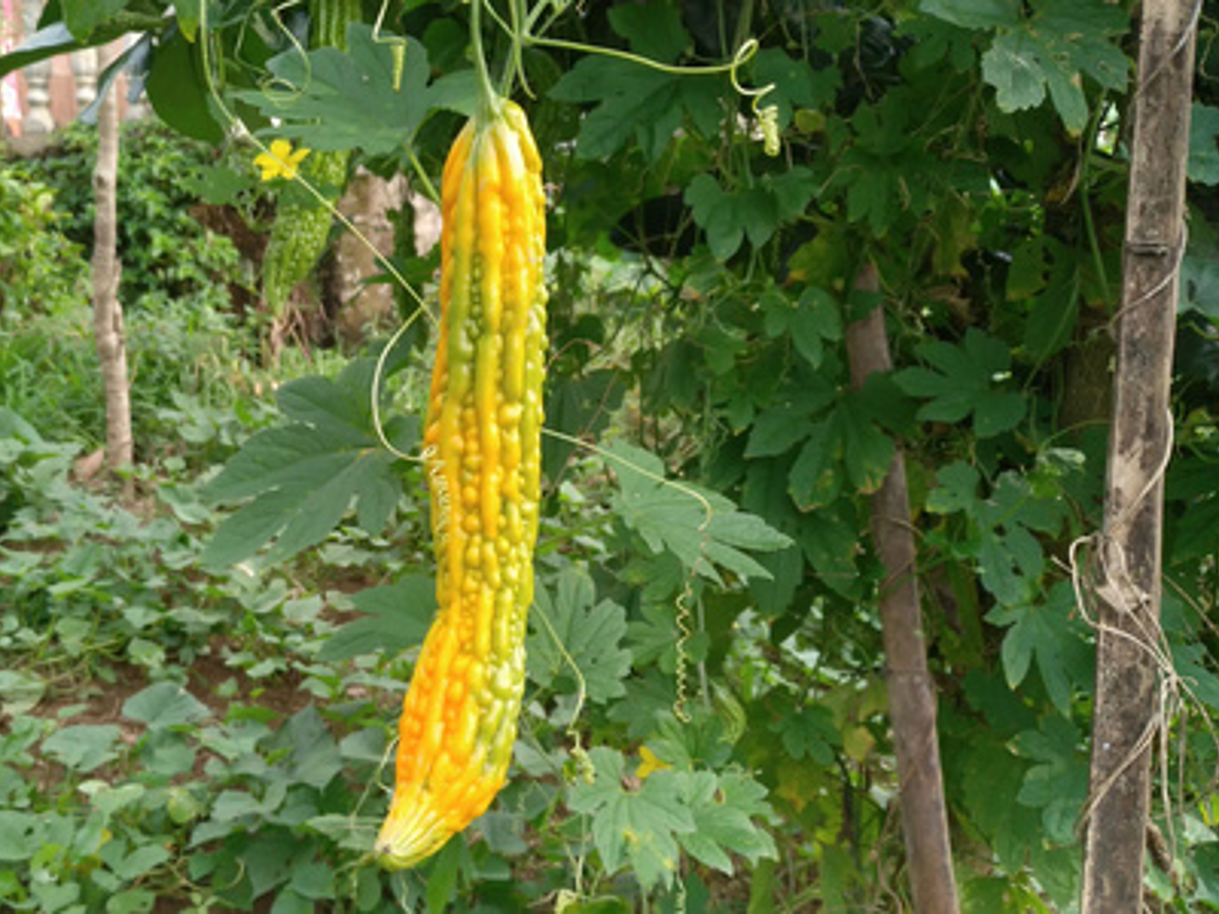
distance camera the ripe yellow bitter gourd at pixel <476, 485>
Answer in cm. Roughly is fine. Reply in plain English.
From the lens, the ripe yellow bitter gourd at pixel <476, 485> is about 79 centimetres away.
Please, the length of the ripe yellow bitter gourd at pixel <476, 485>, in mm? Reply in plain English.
The real-world length of the ripe yellow bitter gourd at pixel <476, 485> comes to approximately 282 millimetres.
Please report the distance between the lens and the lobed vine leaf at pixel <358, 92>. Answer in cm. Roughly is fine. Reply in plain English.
The camera is separated from the lobed vine leaf at pixel <358, 92> by 94 centimetres.
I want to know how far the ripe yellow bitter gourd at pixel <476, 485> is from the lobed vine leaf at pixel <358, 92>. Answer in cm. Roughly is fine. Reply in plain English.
distance from the ripe yellow bitter gourd at pixel <476, 485> to the lobed vine leaf at pixel <358, 92> is roughly 24 centimetres
